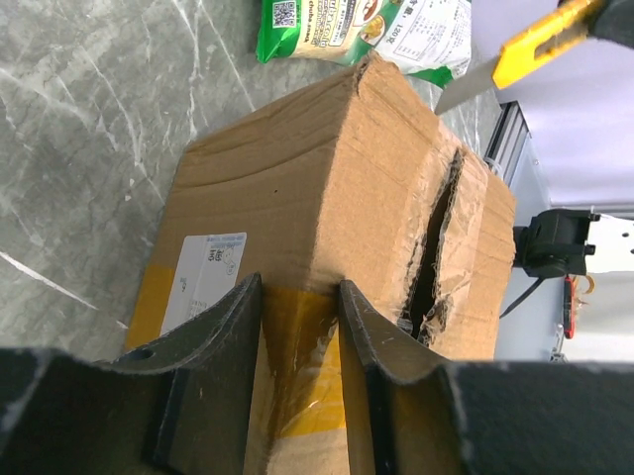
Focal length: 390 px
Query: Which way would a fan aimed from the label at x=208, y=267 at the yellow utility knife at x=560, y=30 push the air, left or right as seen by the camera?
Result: Right
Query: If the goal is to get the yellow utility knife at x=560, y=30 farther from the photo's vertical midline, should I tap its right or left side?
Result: Left
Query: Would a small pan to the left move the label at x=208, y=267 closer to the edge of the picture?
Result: No
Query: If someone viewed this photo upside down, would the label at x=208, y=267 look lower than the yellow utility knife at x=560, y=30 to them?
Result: No
